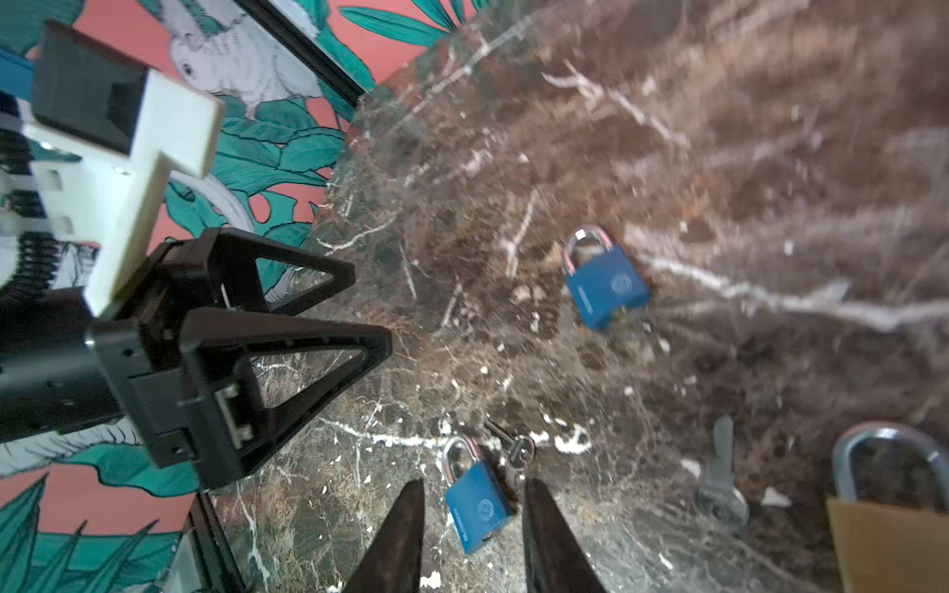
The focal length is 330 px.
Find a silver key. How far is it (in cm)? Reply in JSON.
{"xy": [719, 501], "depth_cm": 14.2}
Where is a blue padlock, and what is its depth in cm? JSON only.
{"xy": [604, 285], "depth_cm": 19.3}
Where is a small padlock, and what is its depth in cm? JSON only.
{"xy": [479, 507], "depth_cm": 19.8}
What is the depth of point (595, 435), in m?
0.183
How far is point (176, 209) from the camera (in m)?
0.508
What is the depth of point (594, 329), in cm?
19.9
